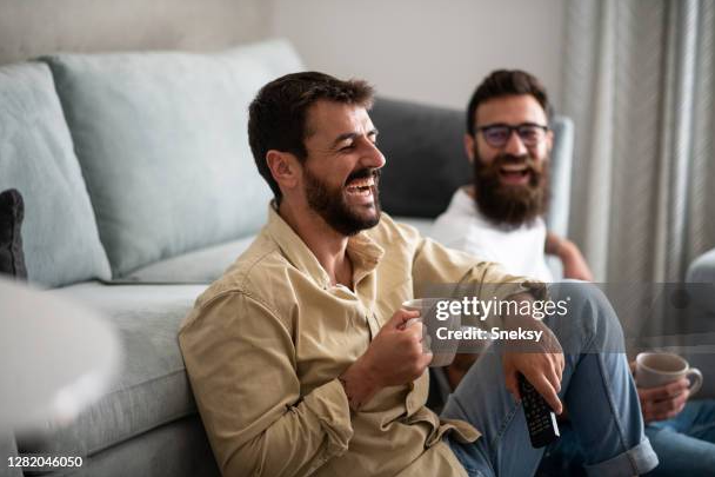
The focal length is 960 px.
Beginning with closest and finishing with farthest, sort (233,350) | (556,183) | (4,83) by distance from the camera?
(233,350)
(4,83)
(556,183)

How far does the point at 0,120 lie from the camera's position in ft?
6.63

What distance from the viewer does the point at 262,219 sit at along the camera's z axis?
2.77 meters

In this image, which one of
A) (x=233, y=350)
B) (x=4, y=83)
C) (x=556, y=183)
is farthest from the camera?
(x=556, y=183)

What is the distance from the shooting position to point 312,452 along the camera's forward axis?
1489 mm

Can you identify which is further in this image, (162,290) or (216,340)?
(162,290)

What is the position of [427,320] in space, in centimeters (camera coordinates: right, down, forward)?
(11, 13, 157)

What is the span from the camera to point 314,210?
1699 mm

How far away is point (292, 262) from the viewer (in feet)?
5.41

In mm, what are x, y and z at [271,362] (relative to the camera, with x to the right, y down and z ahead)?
(-135, 193, 1502)

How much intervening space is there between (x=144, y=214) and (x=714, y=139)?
195cm

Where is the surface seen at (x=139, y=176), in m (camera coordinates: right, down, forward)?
(-0.53, -0.15, 2.36)

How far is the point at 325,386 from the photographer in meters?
1.52

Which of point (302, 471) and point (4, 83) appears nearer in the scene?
point (302, 471)

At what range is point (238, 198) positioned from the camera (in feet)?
8.68

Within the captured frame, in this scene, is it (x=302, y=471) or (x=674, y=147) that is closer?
(x=302, y=471)

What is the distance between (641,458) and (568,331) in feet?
0.85

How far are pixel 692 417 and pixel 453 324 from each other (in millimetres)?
851

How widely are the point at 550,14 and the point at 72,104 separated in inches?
75.1

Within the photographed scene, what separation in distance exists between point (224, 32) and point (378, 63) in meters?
0.64

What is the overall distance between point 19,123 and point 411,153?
4.09ft

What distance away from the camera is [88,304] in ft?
6.33

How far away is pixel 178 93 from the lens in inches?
101
